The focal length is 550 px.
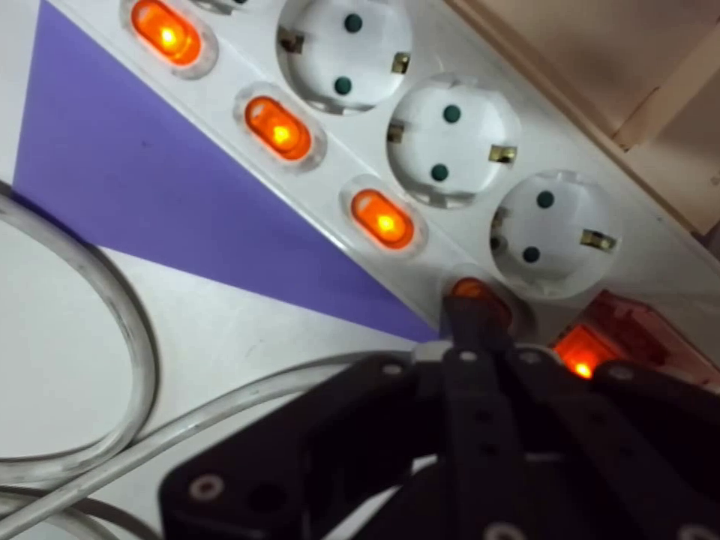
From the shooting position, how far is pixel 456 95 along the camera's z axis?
0.566 ft

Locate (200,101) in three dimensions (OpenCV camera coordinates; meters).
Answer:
(-0.048, -0.050, 0.166)

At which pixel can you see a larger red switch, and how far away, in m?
(582,350), 0.174 m

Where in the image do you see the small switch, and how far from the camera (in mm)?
(470, 287), 172 mm

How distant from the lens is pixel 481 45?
6.12 inches

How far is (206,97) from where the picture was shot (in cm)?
16.6

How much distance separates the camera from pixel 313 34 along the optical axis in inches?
6.75

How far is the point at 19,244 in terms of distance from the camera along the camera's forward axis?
21.7 centimetres

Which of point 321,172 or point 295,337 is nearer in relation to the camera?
point 321,172

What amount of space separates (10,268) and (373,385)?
17.6 centimetres

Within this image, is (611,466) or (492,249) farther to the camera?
(492,249)

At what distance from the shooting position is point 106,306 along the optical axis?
21.4cm

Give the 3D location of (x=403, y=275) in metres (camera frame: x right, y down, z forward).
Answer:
(0.014, 0.002, 0.174)

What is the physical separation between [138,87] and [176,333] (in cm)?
9.5

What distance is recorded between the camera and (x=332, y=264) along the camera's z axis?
0.701ft

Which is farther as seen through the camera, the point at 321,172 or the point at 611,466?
the point at 321,172

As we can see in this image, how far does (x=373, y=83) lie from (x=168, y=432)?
15.9cm

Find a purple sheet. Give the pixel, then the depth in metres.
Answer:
(188,202), 0.210 metres

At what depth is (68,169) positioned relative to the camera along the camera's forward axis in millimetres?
209

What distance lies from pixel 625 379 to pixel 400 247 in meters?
0.077
